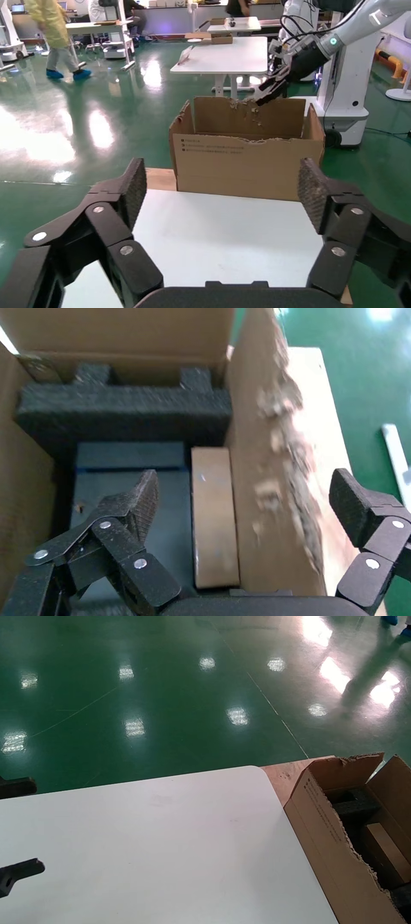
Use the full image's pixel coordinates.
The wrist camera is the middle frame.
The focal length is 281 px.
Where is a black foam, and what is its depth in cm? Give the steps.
Pixel: (121, 413)
Edge pixels: (16, 418), (229, 396)
Span in pixels = sqrt((229 - 16)^2 + (418 - 396)^2) = 214 px
True span ≈ 26.3 cm
Depth = focal length * true span / span in pixels = 281 * 26.3 / 214 = 34.5 cm
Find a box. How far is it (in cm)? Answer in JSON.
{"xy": [213, 517], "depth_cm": 36.0}
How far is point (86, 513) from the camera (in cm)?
39.1
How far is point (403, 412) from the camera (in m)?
1.276
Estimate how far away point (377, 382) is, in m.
1.307
